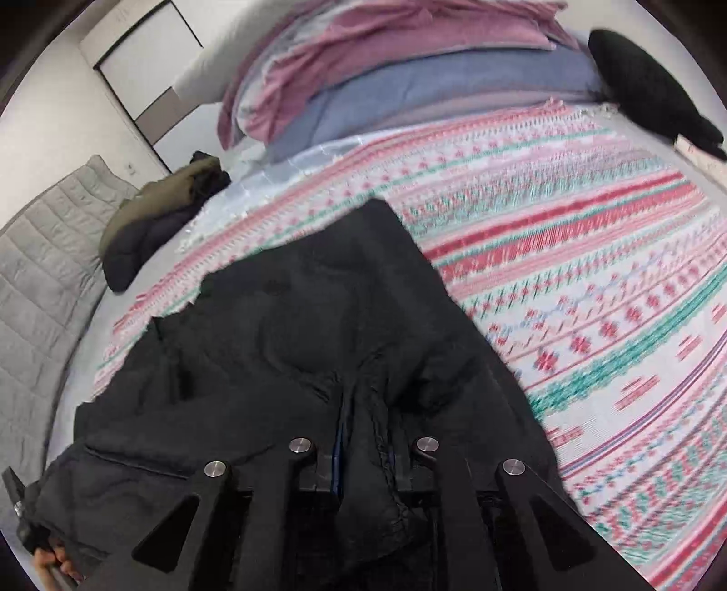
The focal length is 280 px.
Find out if the patterned blanket at (591, 273) is farther than 0.07 m from the camera
True or false?
=> True
At what distance from the camera does the spot at (295, 226) appear in meters?
=> About 0.338 m
Find the depth of the blue pillow at (432, 96). Give it in meters.
=> About 0.370 m
Estimate the real-world distance between the blue pillow at (432, 96) and the spot at (498, 211). Give it in meters.
=> About 0.331 m
Compute the depth of the spot at (325, 478) in camera coordinates. Give it in meters.
=> About 0.070 m
